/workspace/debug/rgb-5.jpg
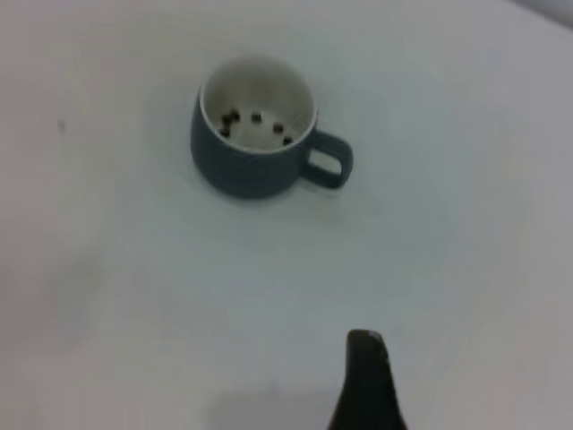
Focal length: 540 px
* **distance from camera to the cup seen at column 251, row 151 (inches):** 14.6
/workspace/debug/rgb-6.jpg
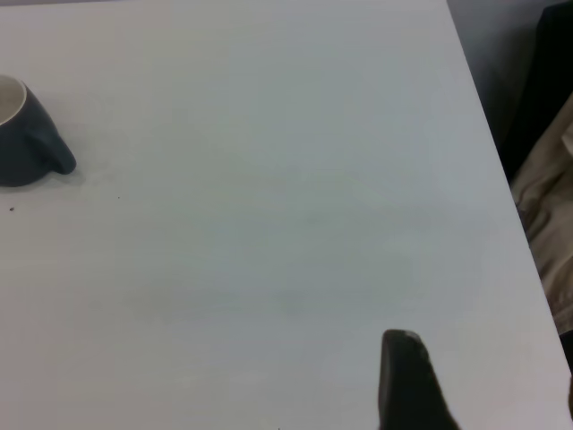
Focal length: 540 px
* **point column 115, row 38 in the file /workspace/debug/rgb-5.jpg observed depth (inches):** 18.9
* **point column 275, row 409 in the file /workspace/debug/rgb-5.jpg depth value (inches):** 15.5
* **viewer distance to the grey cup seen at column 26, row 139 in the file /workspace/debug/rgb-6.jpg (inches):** 20.7
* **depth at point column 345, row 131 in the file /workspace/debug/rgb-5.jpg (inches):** 19.0
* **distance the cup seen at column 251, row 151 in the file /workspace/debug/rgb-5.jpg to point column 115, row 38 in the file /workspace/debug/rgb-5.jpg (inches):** 7.9
